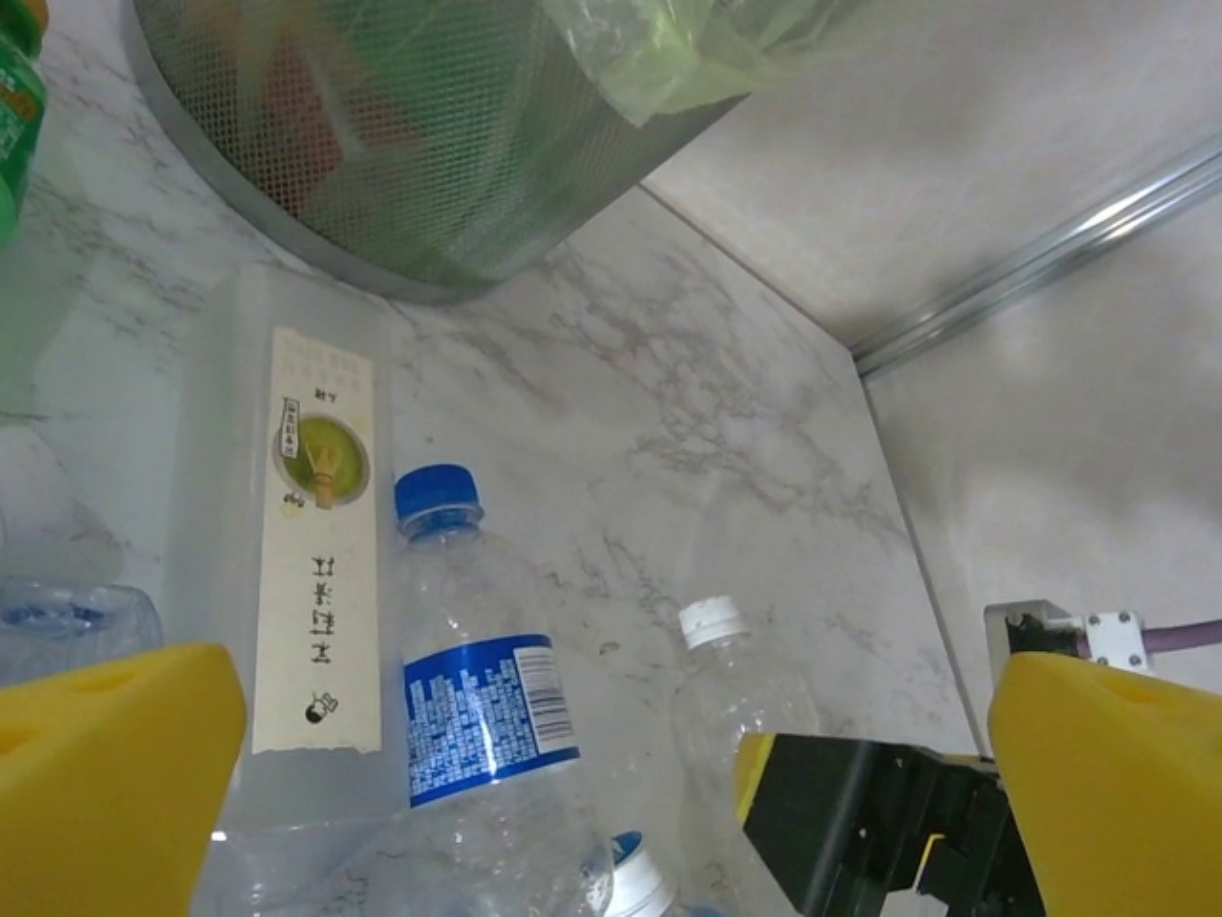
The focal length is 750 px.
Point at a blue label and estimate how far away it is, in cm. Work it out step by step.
Position in the image: (489, 717)
Edge pixels: (460, 646), (496, 781)
Size in the image = √((496 − 460)² + (781 − 646)²) = 140 px
Physical size ≈ 4.1 cm
Depth = focal length × physical size / size in the image = 750 × 4.1 / 140 = 22.0 cm
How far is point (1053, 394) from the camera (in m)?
0.70
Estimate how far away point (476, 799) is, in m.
0.22
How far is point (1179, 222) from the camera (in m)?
0.66
